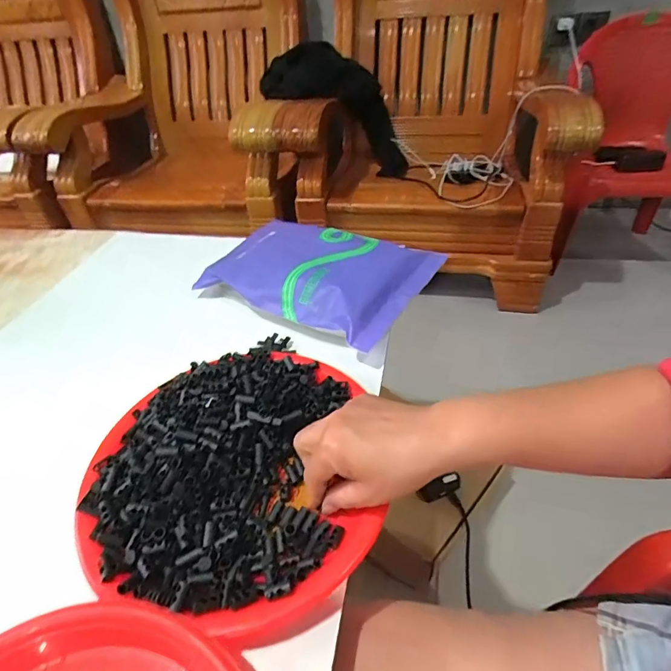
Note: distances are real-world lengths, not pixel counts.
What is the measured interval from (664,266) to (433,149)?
868mm

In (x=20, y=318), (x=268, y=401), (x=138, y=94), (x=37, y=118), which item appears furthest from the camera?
(x=138, y=94)

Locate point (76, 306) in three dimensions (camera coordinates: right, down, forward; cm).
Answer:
(-42.6, -4.8, 71.1)

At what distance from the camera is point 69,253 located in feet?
2.61

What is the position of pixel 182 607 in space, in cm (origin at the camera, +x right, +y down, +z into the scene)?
(-10.1, 18.0, 28.6)

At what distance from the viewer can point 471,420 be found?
0.983ft

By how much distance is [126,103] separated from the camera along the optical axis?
165.2 centimetres

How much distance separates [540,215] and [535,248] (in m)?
0.10

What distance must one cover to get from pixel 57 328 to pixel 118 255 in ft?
0.50

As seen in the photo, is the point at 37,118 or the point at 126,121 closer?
the point at 37,118

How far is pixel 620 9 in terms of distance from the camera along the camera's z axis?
142.0 centimetres

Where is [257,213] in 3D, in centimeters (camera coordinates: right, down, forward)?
(-23.4, -36.4, 129.4)

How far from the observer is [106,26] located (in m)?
1.60

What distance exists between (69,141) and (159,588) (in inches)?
57.80

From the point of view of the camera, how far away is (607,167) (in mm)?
1297

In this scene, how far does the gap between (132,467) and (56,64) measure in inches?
78.33

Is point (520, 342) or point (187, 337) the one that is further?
point (520, 342)

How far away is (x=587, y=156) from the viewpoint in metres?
1.36

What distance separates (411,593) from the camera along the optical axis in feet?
2.42

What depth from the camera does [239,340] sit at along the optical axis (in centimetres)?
77.2

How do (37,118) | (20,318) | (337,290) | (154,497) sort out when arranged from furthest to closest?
(37,118) > (20,318) > (337,290) > (154,497)

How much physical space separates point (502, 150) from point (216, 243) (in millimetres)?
1113

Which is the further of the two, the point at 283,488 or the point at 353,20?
the point at 353,20
